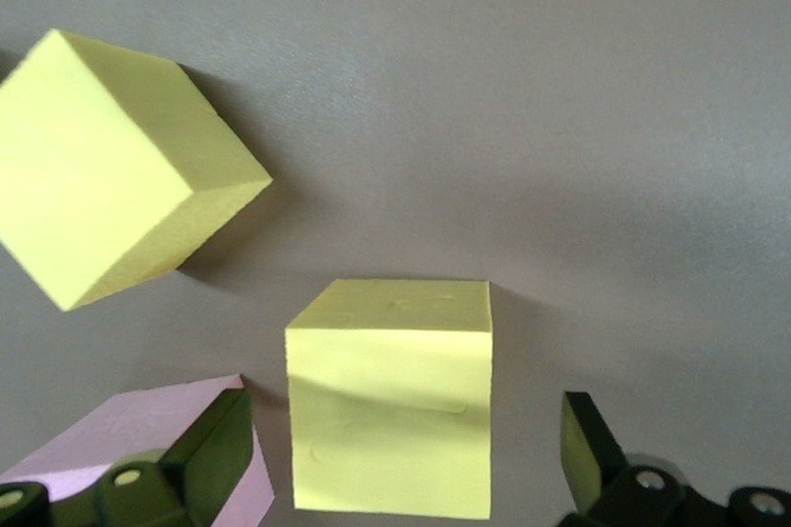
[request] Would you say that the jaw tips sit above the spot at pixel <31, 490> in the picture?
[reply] Yep
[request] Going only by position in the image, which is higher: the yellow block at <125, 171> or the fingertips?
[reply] The yellow block at <125, 171>
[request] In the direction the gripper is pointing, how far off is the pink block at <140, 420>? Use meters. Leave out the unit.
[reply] 0.035
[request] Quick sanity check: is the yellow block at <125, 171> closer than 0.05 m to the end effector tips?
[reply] Nope
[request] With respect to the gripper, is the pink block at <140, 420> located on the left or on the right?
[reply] left
